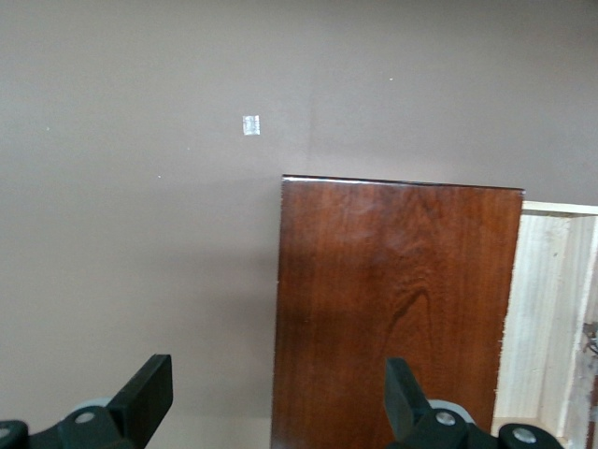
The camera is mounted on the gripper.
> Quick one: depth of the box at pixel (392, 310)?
39.3 centimeters.
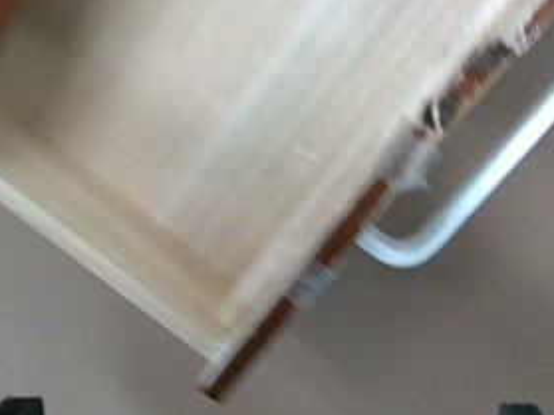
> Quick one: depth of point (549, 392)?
49.0 centimeters.
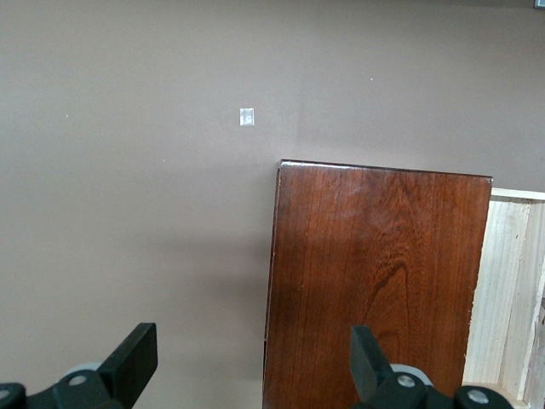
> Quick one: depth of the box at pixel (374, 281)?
40.4 centimeters.
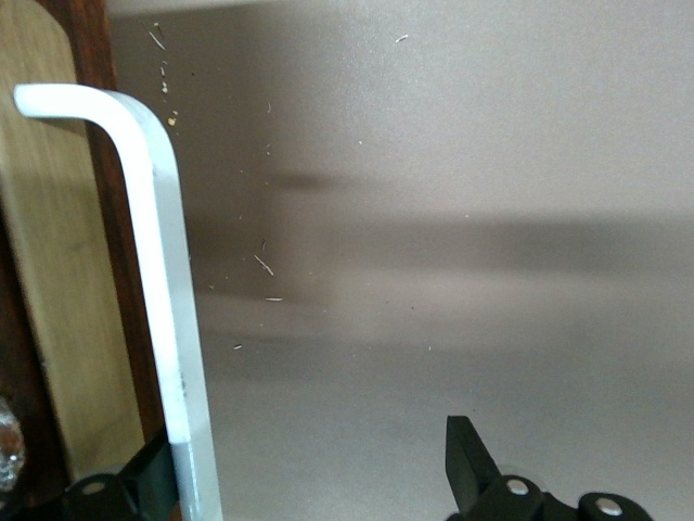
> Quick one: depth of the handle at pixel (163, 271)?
11.0 centimeters.
